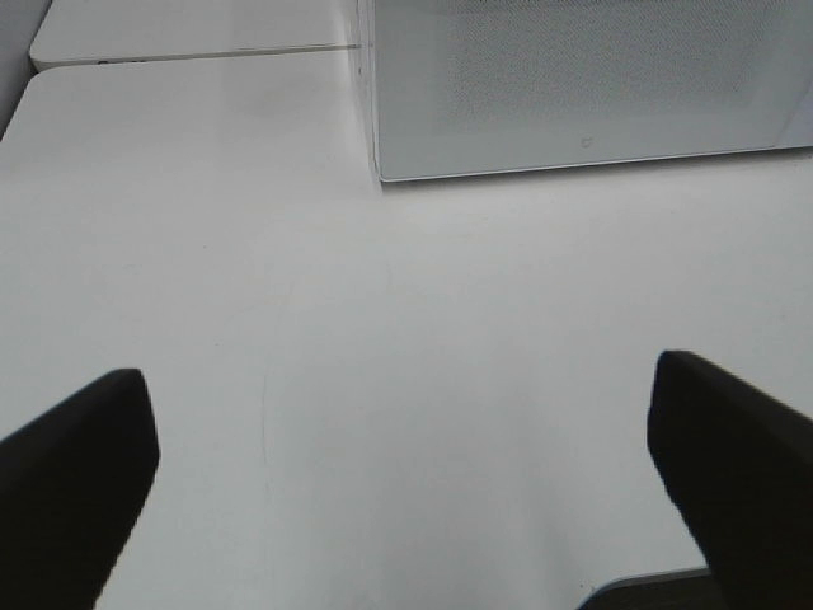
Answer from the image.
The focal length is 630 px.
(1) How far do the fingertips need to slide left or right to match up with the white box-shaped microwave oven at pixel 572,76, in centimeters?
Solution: 13.4 cm right
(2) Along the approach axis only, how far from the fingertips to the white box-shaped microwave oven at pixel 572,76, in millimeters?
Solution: About 401 mm
